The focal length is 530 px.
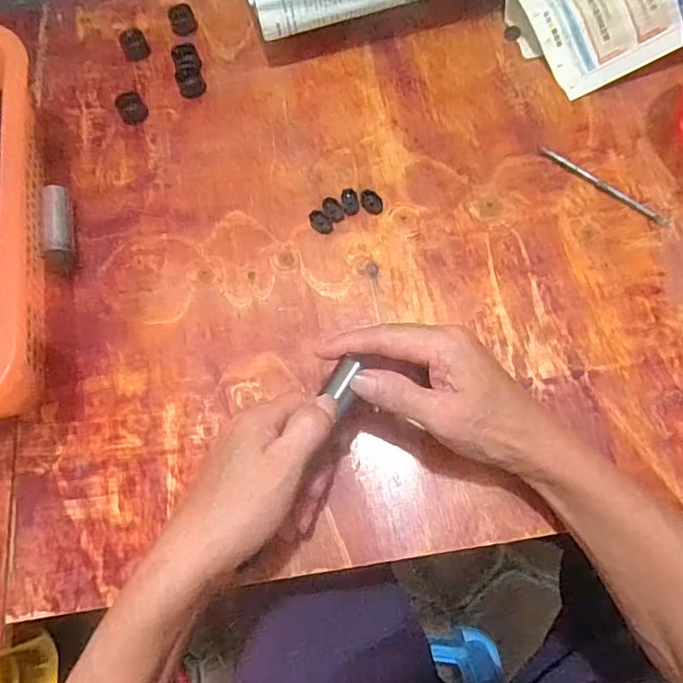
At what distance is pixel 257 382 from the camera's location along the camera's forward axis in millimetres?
400

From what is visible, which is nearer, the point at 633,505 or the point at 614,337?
the point at 633,505

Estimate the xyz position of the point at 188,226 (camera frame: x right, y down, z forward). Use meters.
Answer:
(-0.131, -0.099, 0.452)

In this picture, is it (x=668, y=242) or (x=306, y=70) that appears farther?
(x=306, y=70)

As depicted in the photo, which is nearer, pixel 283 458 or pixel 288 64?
pixel 283 458

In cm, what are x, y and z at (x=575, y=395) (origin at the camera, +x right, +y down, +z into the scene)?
(16.8, 3.9, 38.0)

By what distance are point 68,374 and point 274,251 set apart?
18.9 cm

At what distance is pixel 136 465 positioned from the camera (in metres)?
0.385

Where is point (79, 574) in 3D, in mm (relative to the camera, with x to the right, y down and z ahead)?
(-180, 160, 362)

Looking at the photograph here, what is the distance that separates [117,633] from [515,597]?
81.3 cm

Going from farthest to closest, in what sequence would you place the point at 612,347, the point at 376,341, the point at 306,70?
the point at 306,70, the point at 612,347, the point at 376,341

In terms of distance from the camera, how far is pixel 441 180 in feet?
1.471

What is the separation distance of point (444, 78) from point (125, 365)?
37.9 centimetres

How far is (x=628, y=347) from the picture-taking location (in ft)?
1.278

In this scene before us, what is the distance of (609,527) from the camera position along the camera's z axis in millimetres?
305

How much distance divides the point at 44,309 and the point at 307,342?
0.215m

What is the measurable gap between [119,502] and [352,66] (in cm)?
42.9

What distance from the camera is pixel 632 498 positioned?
0.304 meters

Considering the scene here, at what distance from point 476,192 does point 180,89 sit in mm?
293

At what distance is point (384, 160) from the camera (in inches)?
18.09

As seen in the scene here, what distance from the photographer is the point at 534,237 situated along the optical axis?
1.395 feet

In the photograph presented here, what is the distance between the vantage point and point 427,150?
46.2 centimetres

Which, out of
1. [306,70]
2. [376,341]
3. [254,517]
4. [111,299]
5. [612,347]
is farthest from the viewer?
[306,70]
